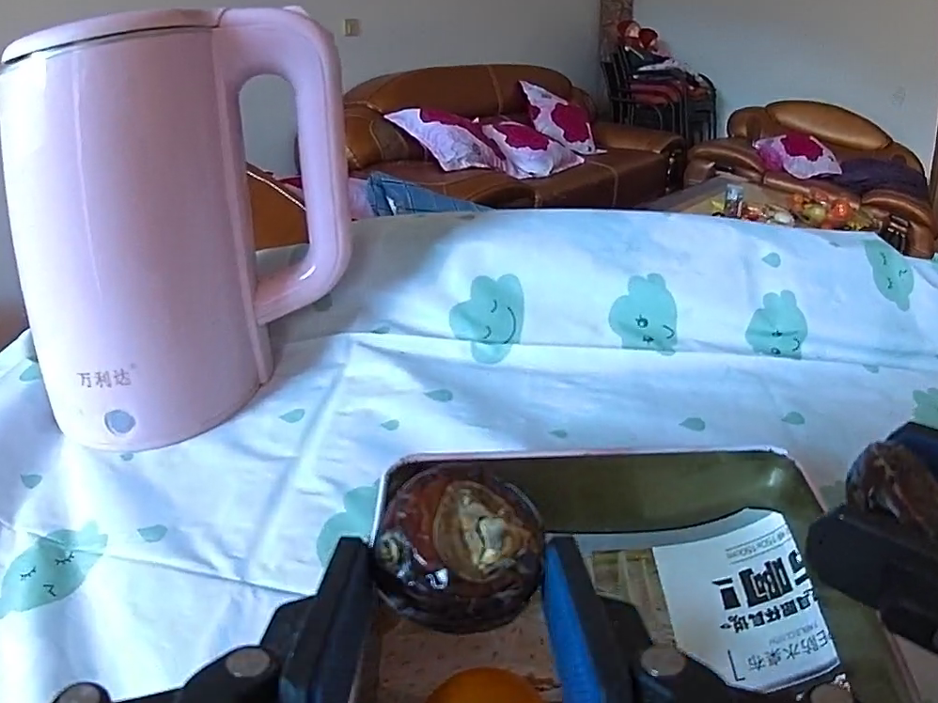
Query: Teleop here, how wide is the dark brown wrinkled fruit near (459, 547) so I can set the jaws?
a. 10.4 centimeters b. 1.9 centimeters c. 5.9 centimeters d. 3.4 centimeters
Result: d
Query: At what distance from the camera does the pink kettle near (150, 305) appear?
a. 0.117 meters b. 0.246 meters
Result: b
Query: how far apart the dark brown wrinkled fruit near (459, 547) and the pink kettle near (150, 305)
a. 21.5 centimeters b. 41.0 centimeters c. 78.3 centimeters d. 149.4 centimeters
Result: a
